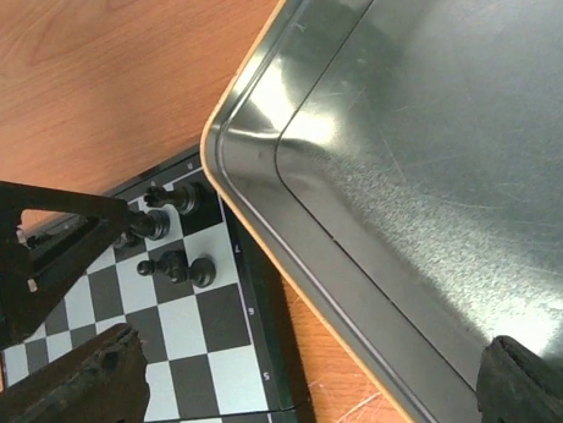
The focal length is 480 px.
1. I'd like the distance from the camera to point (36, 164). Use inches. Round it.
16 in
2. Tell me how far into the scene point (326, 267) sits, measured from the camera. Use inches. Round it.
8 in
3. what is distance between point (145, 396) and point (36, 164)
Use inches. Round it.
14 in
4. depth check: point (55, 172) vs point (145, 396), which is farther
Point (55, 172)
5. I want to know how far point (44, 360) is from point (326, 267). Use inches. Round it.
10 in
